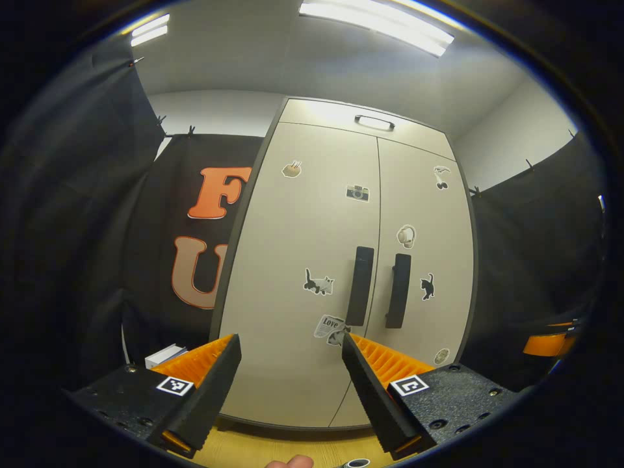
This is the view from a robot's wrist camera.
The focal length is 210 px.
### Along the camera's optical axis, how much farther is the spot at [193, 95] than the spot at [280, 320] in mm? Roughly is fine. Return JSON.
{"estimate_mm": 1260}

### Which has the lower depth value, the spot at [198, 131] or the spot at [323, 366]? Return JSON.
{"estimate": "spot at [323, 366]"}

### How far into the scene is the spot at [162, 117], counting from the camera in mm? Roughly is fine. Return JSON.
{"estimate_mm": 727}

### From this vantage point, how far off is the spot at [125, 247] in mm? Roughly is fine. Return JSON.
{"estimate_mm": 595}

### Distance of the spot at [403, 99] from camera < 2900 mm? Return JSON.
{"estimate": true}

